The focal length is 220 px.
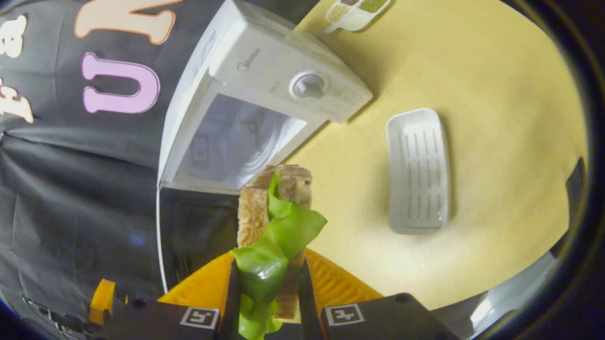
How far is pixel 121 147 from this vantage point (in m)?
0.676

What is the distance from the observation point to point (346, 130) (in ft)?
1.220

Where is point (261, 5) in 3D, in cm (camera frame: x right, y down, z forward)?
(-8.3, -50.9, 41.9)

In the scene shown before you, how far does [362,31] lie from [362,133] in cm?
25.0

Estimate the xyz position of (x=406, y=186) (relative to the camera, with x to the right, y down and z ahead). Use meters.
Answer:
(0.143, 0.026, 0.270)

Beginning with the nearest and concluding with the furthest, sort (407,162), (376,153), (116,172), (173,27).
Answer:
(407,162)
(376,153)
(173,27)
(116,172)

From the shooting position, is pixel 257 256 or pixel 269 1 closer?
pixel 257 256

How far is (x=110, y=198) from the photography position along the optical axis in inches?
25.20

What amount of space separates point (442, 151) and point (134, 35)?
2.410 ft

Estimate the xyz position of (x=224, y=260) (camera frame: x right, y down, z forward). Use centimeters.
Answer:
(-4.3, 6.1, 11.0)

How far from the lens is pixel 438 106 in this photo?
9.70 inches

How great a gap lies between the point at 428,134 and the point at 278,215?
24.1cm

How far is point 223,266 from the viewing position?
0.345ft

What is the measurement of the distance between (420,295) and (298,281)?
23.1 centimetres

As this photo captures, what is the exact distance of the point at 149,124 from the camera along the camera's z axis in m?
0.650

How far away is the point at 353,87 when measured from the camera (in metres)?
0.282

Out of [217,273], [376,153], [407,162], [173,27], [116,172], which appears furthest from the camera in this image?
[116,172]

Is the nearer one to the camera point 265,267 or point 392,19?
point 265,267

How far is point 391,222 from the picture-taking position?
0.857ft

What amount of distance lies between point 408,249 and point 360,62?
36.3cm

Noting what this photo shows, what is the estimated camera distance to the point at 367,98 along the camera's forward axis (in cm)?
31.3

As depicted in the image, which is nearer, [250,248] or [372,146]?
[250,248]

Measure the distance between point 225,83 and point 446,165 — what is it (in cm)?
31.1
